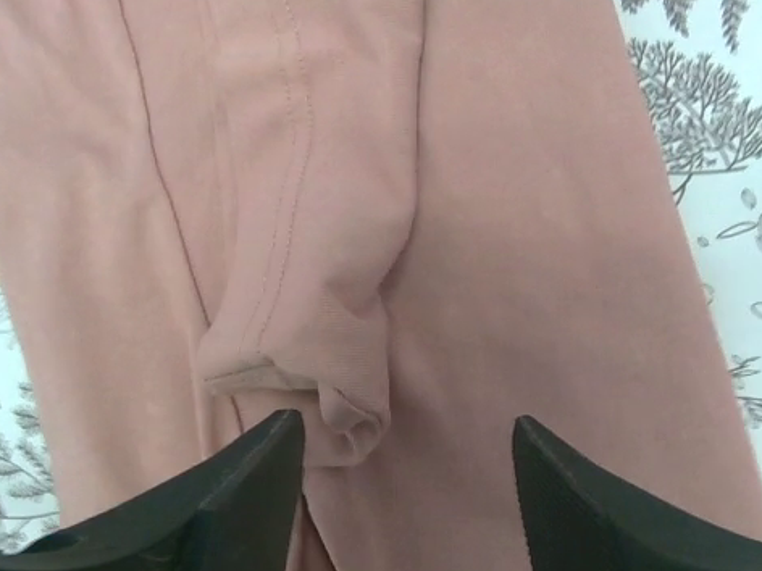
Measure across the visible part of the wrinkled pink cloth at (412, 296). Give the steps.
Physical span ≈ 20.5 cm
Opposite edges: (39, 403), (679, 221)
Span in pixels = sqrt((679 - 39)^2 + (403 - 221)^2) = 665 px
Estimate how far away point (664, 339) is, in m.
0.16
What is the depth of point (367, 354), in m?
0.16
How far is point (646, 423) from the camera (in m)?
0.17
